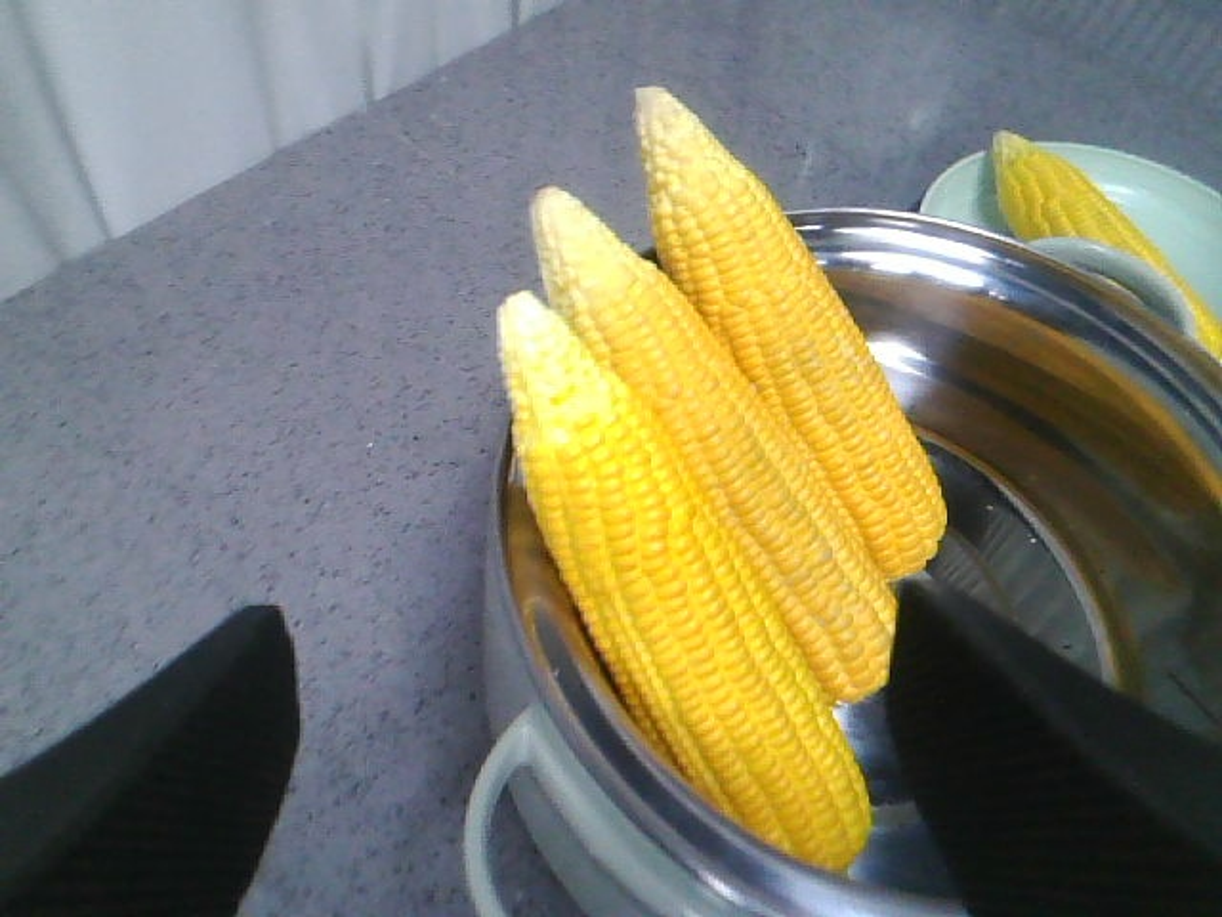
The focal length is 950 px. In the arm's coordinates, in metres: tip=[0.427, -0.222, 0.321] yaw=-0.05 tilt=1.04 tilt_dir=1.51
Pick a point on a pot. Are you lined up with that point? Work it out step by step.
Pot: pixel (1062, 411)
Spot straight below the gripper: below the image
Error right in the image ≈ 0.177 m
Error up in the image ≈ 0.157 m
Image right, in the arm's axes = (cos(yaw), sin(yaw)) = (cos(-0.05), sin(-0.05)) = (0.999, -0.050)
Image up, in the arm's axes = (-sin(yaw), cos(yaw)) = (0.050, 0.999)
Move = error right · image right + error up · image up = 0.177 · (0.999, -0.050) + 0.157 · (0.050, 0.999) = (0.185, 0.148) m
New position = tip + move = (0.427, -0.222) + (0.185, 0.148) = (0.612, -0.074) m
Distance to move = √(0.185² + 0.148²) = 0.237 m
Lined up (within 0.02 m)? 0.237 ≥ 0.02, so no
